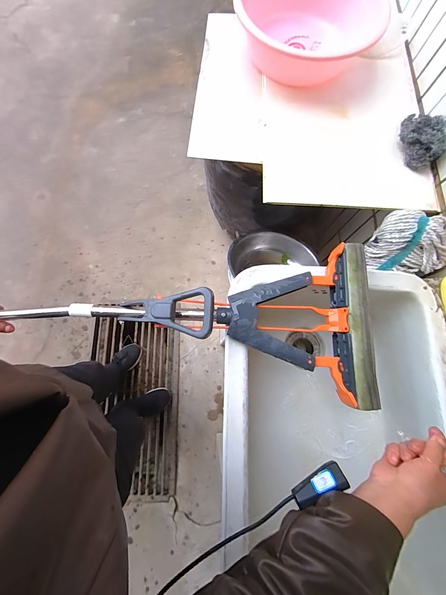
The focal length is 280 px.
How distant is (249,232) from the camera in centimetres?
105.7

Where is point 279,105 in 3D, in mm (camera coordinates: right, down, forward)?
(148, -510, 704)

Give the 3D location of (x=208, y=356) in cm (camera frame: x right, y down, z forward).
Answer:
(-7.0, 27.1, 134.0)

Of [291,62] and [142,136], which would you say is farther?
[142,136]

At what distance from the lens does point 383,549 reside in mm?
333

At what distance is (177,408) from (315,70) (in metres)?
1.337

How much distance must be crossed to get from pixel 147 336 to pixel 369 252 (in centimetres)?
106.9

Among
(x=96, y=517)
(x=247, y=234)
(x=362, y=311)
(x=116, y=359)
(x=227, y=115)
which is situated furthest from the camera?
(x=116, y=359)

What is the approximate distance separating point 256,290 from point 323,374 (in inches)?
12.47

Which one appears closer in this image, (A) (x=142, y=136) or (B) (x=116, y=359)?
(B) (x=116, y=359)

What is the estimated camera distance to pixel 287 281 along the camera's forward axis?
506 mm

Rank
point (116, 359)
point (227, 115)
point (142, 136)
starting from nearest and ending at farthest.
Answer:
point (227, 115) < point (116, 359) < point (142, 136)

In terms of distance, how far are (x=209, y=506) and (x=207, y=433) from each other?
28.3cm

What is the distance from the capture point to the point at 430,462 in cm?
40.7

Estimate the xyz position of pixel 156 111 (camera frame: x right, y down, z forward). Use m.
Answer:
(-0.433, -1.220, 1.707)

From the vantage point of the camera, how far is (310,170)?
2.143ft

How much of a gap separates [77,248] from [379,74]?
1.471 metres

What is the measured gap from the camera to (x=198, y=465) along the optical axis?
126.6cm

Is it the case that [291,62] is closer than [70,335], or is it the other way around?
[291,62]

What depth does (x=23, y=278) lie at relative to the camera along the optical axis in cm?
143.2

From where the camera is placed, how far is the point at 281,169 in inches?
25.48

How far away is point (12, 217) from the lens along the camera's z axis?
150.3 cm

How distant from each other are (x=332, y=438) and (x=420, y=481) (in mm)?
303
